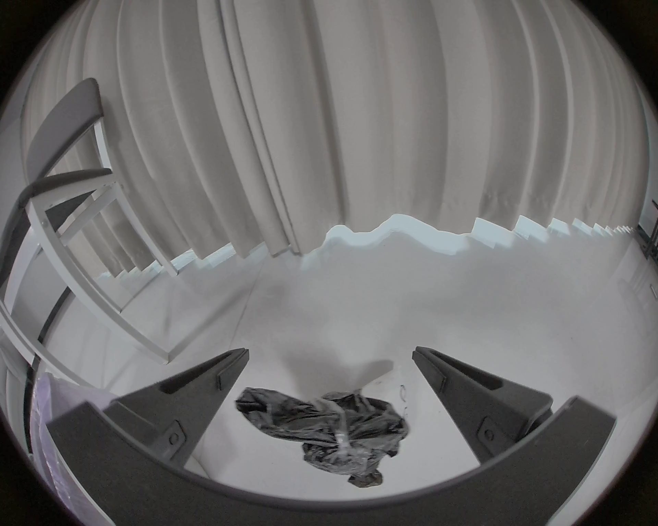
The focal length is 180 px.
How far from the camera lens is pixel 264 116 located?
0.25 meters

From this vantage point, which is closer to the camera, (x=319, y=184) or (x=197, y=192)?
(x=319, y=184)

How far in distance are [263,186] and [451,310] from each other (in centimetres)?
45.1

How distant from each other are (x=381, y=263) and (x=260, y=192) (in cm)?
31.7

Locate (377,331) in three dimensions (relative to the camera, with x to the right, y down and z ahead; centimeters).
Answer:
(8.3, 11.5, 28.5)

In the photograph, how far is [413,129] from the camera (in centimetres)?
31.3

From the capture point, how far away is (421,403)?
0.18 metres

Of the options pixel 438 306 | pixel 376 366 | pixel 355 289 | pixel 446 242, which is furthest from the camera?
pixel 446 242

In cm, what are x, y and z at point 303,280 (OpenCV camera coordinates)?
(-5.7, 3.9, 41.0)

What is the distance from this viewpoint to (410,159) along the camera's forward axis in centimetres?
36.4

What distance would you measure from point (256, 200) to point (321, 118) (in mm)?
229

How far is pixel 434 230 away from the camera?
1.485 ft

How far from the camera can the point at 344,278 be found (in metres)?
0.39

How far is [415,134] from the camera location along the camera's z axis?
1.044ft

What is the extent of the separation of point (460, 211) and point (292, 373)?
487mm

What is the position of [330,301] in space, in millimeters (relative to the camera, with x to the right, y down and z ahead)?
(5, 76, 350)

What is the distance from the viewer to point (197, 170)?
0.33m

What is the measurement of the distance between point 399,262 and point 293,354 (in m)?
0.30

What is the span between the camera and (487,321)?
0.24 meters

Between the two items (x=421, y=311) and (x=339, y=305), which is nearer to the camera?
(x=421, y=311)

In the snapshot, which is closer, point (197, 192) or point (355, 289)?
point (355, 289)

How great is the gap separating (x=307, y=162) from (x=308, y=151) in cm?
2.3

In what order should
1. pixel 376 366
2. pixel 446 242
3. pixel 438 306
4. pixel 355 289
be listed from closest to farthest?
pixel 376 366, pixel 438 306, pixel 355 289, pixel 446 242
